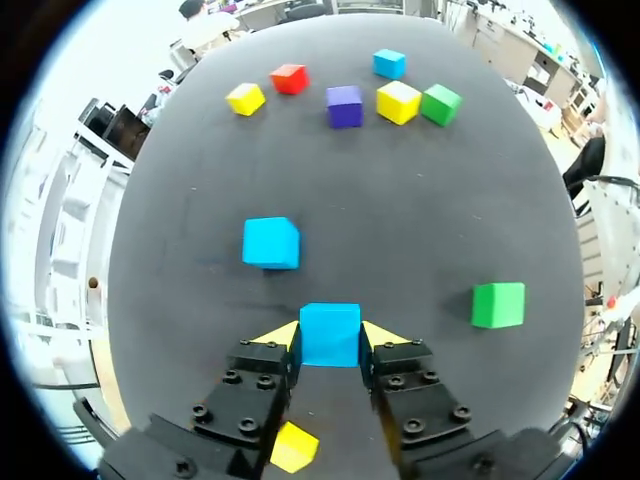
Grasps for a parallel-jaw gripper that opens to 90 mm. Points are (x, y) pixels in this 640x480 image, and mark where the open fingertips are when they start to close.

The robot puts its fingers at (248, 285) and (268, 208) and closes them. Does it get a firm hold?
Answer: Yes

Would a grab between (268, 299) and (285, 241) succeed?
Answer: No

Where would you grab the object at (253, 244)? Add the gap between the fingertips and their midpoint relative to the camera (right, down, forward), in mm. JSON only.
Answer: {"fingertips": [[274, 203], [277, 297]], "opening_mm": 74, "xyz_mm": [-41, 2, 155]}

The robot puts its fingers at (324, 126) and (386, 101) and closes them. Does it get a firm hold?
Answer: No

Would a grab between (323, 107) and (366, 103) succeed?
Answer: Yes

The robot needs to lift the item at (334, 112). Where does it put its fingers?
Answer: [[319, 115], [371, 111]]

